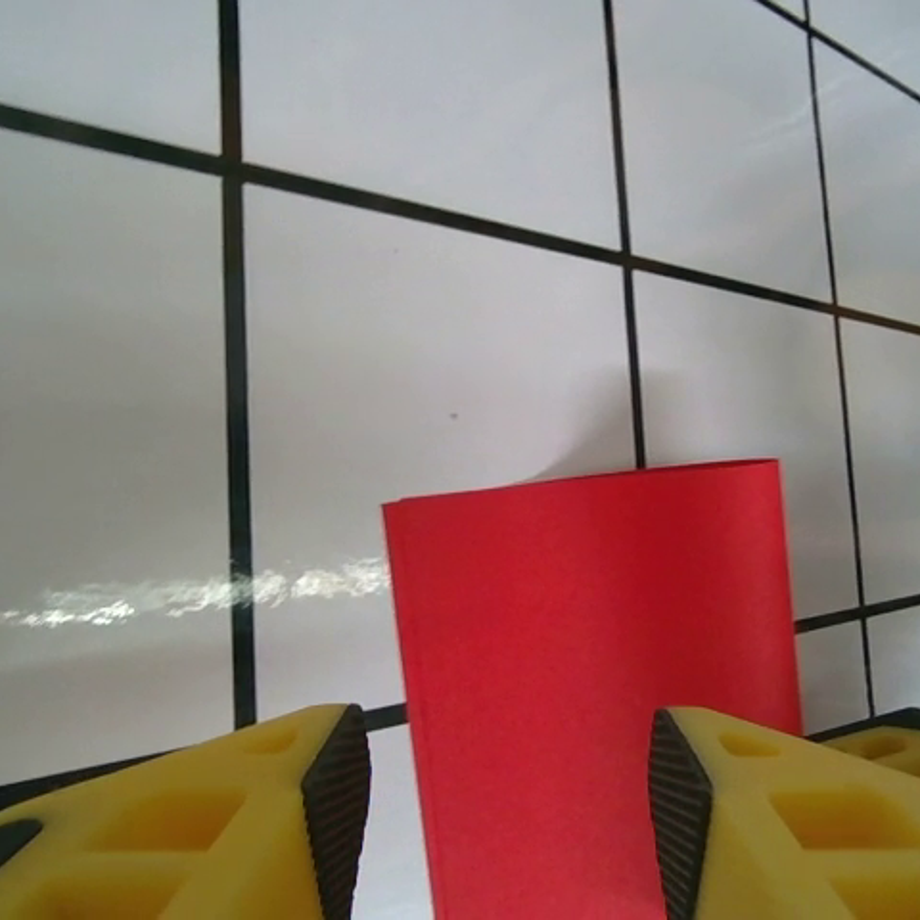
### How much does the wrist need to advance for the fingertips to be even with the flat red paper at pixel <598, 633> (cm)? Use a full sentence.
In the gripper's forward direction, the gap from the tips to the flat red paper at pixel <598, 633> measures 6.3 centimeters.

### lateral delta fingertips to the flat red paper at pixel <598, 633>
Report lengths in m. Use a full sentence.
I need to move sideways to line up with the flat red paper at pixel <598, 633>, and the move is 0.020 meters to the right.

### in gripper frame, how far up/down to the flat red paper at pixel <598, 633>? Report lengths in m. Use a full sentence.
In the tool frame, the vertical correction needed to align with the flat red paper at pixel <598, 633> is 0.034 meters down.

